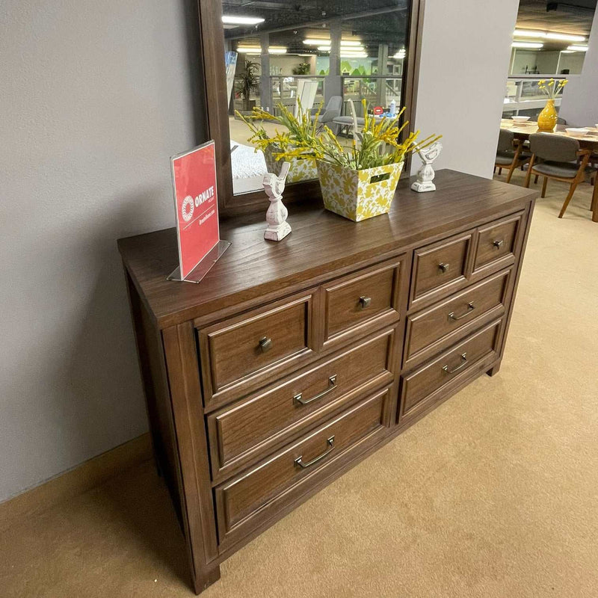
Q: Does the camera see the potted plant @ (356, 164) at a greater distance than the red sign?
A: Yes
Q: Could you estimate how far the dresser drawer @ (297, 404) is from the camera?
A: Approximately 1.74 m
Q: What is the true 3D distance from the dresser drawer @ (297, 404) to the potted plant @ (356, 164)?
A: Approximately 0.67 m
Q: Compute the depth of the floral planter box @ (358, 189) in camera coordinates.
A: Approximately 1.79 m
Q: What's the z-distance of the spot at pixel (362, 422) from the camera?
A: Approximately 2.00 m
